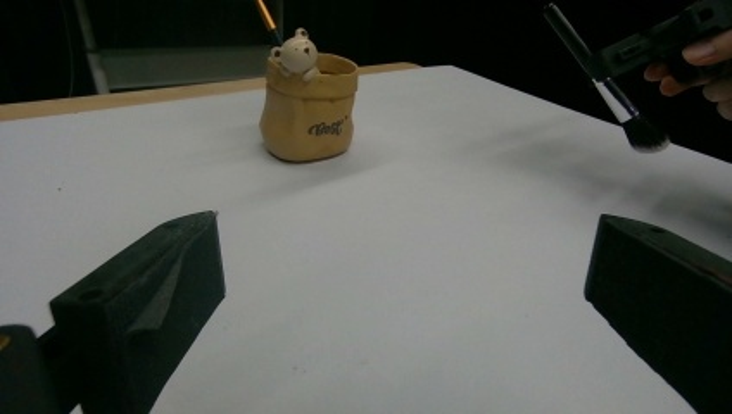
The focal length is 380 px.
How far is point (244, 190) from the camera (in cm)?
28.7
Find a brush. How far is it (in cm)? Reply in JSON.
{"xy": [646, 135], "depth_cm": 30.6}
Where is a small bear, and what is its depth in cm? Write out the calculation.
Position in the image: (296, 56)
Endpoints: (281, 68), (315, 47)
Apparent span = sqrt((315 - 281)^2 + (68 - 47)^2) = 40 px
Physical span: about 2.9 cm
Distance = focal length * physical span / apparent span = 380 * 2.9 / 40 = 27.6 cm
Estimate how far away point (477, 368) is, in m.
0.187
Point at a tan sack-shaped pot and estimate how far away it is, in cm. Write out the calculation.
Position in the image: (306, 123)
Endpoints: (264, 104), (350, 110)
Apparent span = sqrt((350 - 264)^2 + (110 - 104)^2) = 86 px
Physical span: about 7.3 cm
Distance = focal length * physical span / apparent span = 380 * 7.3 / 86 = 32.3 cm
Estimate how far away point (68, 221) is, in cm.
23.2
